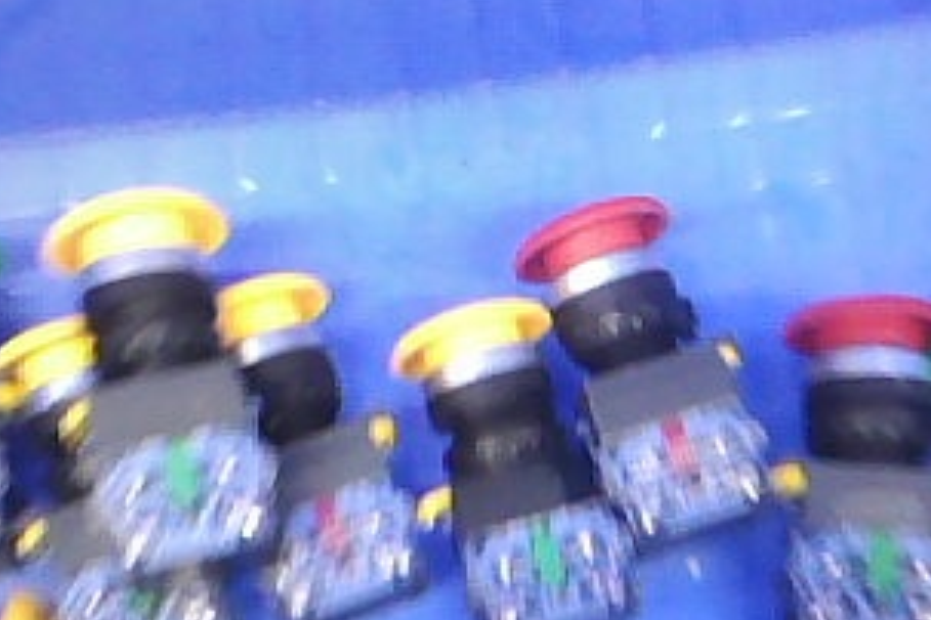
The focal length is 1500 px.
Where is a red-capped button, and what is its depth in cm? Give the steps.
Pixel: (616, 225)
Edge pixels: (516, 262), (666, 207)
Apparent size = sqrt((666 - 516)**2 + (262 - 207)**2) = 160 px
True size ~ 3.6 cm
Depth = focal length * true size / apparent size = 1500 * 3.6 / 160 = 33.8 cm
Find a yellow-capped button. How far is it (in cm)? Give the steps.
Pixel: (136, 219)
Edge pixels: (45, 238), (221, 213)
Apparent size = sqrt((221 - 45)**2 + (238 - 213)**2) = 178 px
True size ~ 3.7 cm
Depth = focal length * true size / apparent size = 1500 * 3.7 / 178 = 31.2 cm
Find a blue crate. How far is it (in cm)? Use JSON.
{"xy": [846, 26], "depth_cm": 38.4}
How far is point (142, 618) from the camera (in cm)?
31.4
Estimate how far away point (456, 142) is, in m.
0.377
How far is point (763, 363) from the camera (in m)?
0.356
